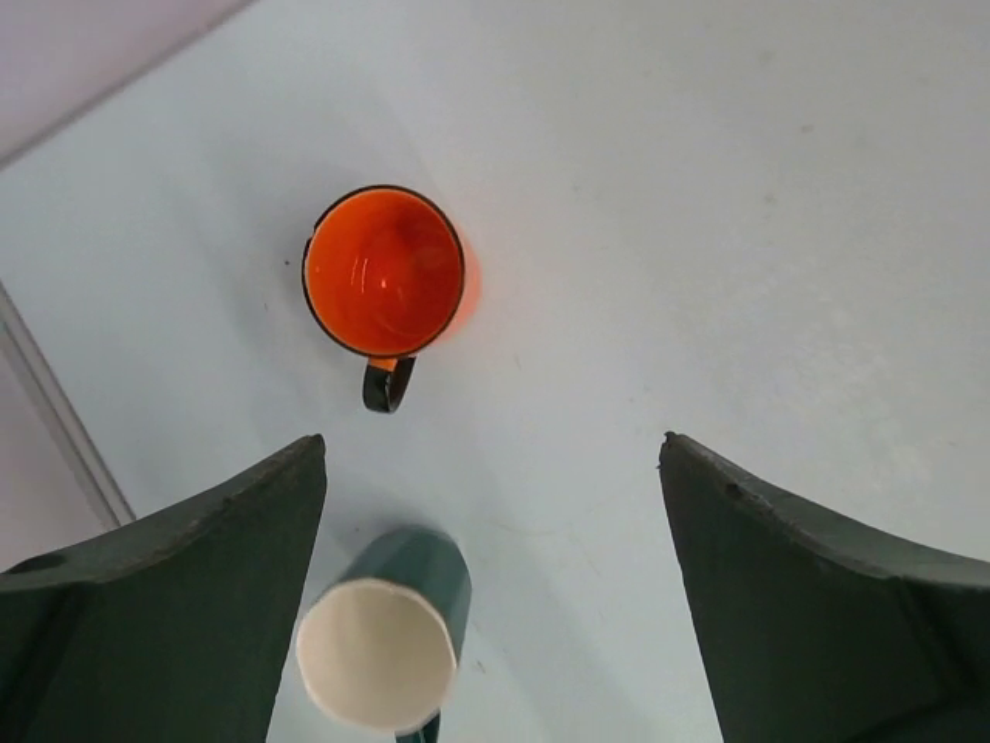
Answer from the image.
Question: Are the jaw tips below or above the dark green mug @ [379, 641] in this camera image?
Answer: Above.

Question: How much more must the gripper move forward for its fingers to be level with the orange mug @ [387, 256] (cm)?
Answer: ~22.6 centimetres.

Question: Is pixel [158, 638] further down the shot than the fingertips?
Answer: Yes.

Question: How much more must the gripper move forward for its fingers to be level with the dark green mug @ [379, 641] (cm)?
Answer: ~1.4 centimetres.

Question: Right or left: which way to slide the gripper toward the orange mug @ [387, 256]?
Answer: Left.

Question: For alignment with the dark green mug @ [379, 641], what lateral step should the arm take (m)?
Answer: Left: 0.062 metres.

